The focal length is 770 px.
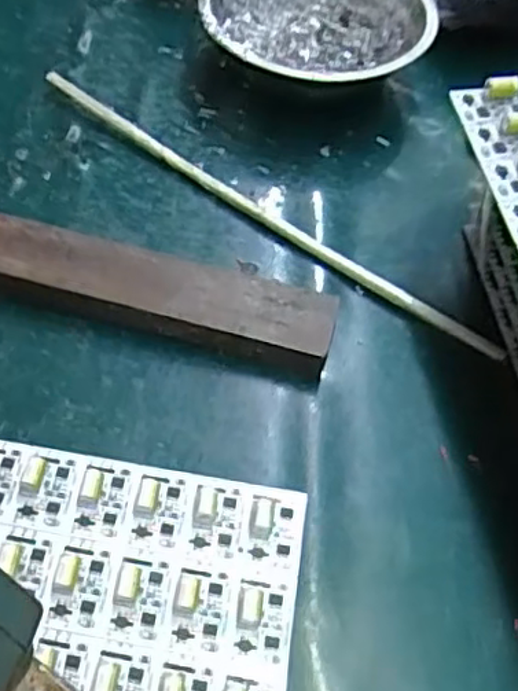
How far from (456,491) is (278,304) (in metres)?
0.112

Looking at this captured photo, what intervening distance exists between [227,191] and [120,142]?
75 mm

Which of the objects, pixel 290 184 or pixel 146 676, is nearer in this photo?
pixel 146 676

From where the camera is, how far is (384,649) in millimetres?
281

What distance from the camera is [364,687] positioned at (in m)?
0.272

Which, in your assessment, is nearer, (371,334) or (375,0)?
(371,334)

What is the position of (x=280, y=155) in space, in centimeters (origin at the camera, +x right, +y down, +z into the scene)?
(1.1, -10.7, 44.6)

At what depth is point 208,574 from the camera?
0.287 meters

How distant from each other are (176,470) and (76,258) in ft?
0.386

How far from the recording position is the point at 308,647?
27.8 centimetres

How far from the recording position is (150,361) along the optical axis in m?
0.350

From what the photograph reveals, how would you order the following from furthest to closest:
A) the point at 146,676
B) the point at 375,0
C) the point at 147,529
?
the point at 375,0 → the point at 147,529 → the point at 146,676

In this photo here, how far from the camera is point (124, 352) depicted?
35.2cm

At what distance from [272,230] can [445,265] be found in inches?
3.50

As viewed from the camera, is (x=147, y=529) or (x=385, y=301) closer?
(x=147, y=529)

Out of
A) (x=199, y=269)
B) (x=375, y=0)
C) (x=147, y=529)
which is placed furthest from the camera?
(x=375, y=0)

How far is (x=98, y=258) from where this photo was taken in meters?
0.364

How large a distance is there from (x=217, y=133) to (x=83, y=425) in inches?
8.32

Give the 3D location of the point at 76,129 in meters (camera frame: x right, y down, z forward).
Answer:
(-0.106, -0.125, 0.448)

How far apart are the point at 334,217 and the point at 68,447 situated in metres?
0.192

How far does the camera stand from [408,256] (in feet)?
1.323

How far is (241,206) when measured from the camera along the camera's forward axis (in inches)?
16.34

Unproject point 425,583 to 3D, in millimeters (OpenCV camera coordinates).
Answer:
(64, 92, 298)
